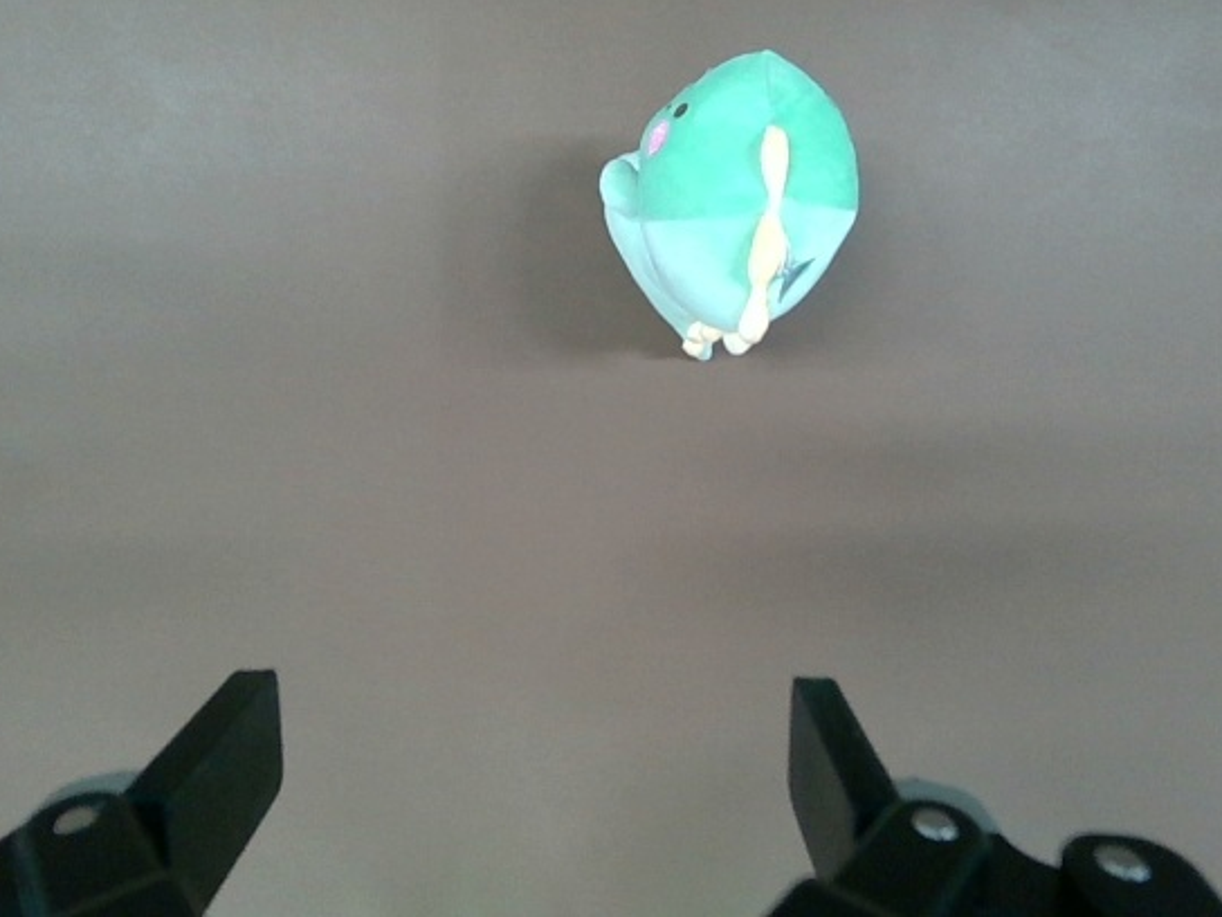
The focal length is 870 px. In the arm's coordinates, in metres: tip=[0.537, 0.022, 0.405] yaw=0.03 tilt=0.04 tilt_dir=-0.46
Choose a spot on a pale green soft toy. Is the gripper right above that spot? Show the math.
Pale green soft toy: pixel (733, 203)
Spot straight below the gripper: (555, 388)
Gap right in the picture: about 0.081 m
Gap up in the picture: about 0.106 m
Picture right, in the arm's axes = (cos(yaw), sin(yaw)) = (cos(0.03), sin(0.03)) = (1.000, 0.030)
Picture up, in the arm's axes = (-sin(yaw), cos(yaw)) = (-0.030, 1.000)
Move = gap right * picture right + gap up * picture up = 0.081 * (1.000, 0.030) + 0.106 * (-0.030, 1.000) = (0.078, 0.108) m
New position = tip + move = (0.537, 0.022) + (0.078, 0.108) = (0.615, 0.130) m
Length of the move = sqrt(0.078^2 + 0.108^2) = 0.133 m
Lined up (within 0.02 m)? 0.133 >= 0.02, so no
